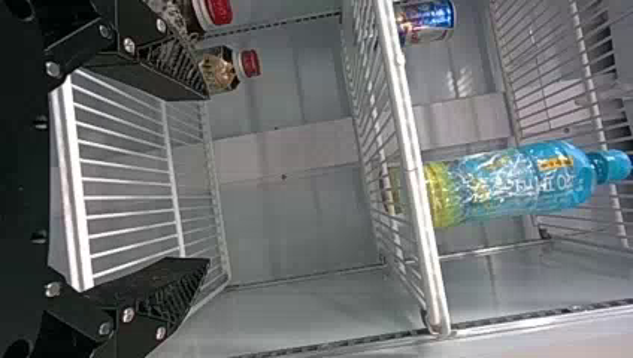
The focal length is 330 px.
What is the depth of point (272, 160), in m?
0.602
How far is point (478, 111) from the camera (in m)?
0.588
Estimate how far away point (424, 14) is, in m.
0.438
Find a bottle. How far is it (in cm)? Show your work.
Location: (539, 178)
Opposite edges: (524, 147), (535, 213)
Size in pixels = sqrt((535 - 524)^2 + (213 - 147)^2) = 67 px
Physical size: about 6.3 cm
Distance from the camera = focal length * physical size / size in pixels = 330 * 6.3 / 67 = 31.0 cm
